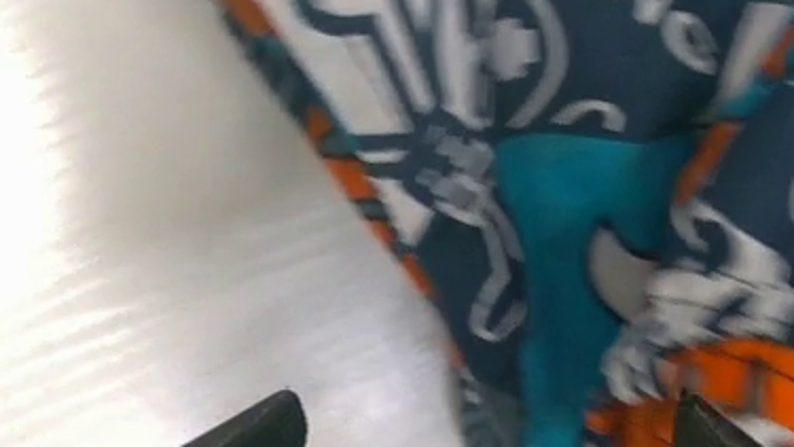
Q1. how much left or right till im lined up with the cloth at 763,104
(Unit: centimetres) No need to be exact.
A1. Around 5 cm right.

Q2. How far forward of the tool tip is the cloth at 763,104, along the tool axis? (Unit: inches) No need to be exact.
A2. That'd be 2 in.

